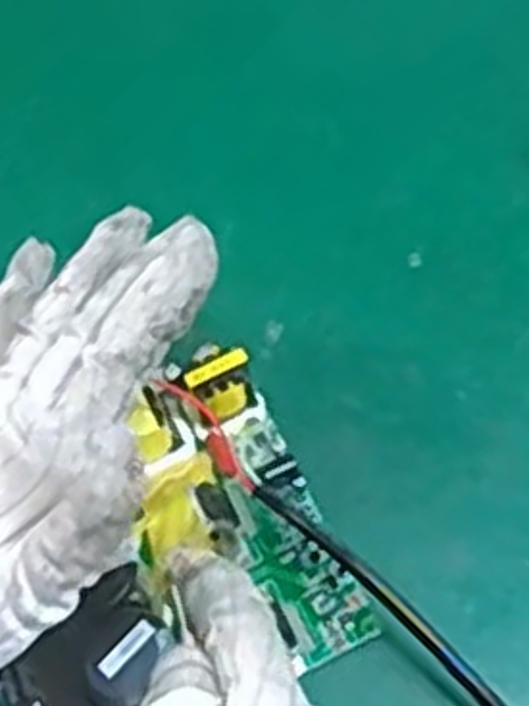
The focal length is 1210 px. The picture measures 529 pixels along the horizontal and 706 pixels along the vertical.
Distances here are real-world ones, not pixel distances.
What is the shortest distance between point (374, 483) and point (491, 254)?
0.109 meters

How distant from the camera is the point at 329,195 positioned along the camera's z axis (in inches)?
20.21

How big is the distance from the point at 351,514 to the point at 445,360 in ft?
0.237

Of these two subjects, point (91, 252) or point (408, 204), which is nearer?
point (91, 252)

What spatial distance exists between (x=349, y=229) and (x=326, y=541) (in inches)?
5.26

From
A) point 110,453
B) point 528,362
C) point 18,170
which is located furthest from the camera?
point 18,170

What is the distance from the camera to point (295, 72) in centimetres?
54.6

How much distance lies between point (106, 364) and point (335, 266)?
0.502ft

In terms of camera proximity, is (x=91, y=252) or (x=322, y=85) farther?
(x=322, y=85)

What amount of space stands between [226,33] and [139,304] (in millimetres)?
226

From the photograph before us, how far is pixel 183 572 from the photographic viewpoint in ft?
1.196

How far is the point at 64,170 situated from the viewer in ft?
1.754

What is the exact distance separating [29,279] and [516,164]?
0.213 m

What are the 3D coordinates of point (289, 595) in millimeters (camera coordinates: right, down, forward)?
(9, 82, 431)

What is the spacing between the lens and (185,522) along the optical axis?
1.379 ft

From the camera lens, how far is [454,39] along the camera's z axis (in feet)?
1.797

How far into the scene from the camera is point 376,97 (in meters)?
0.535

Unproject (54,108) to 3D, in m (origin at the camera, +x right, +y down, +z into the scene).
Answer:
(-0.095, -0.111, 0.548)

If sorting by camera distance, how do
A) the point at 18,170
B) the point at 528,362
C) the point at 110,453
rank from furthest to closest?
the point at 18,170, the point at 528,362, the point at 110,453

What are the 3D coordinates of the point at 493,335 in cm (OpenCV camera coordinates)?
(9.0, -0.7, 47.6)

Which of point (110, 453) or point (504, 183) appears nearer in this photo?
point (110, 453)

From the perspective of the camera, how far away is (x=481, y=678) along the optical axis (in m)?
0.416

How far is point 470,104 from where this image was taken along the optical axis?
530mm
